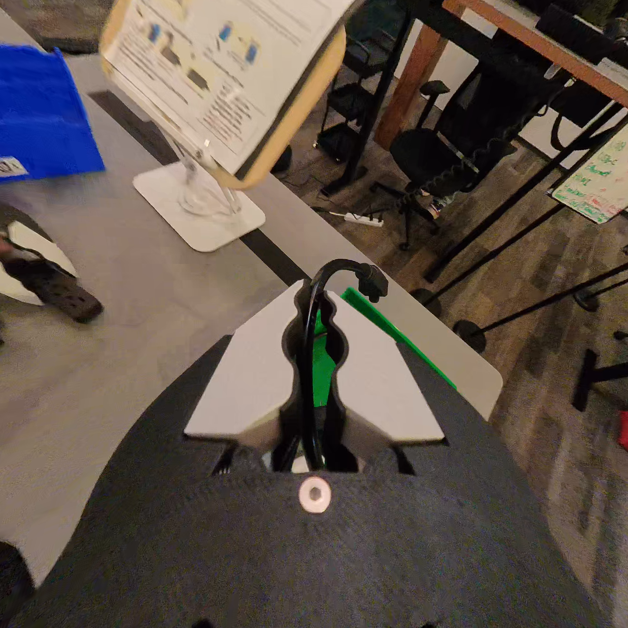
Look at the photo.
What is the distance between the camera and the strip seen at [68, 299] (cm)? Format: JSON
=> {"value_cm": 37.2}
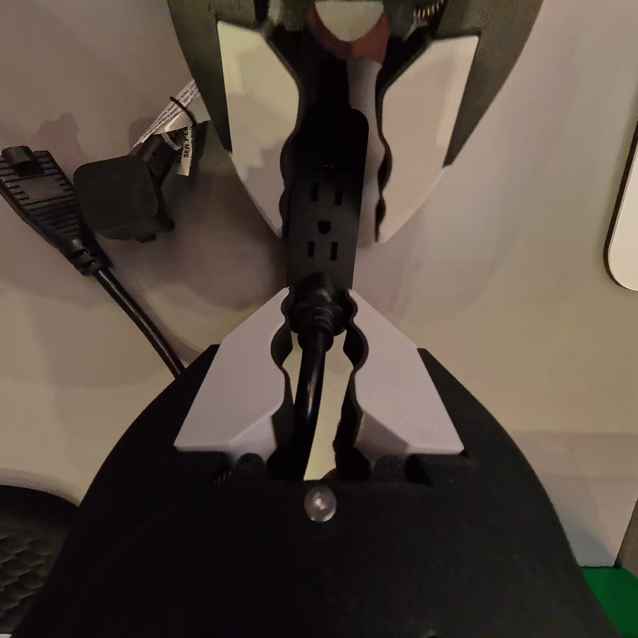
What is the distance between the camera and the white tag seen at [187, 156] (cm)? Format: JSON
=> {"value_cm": 14.7}
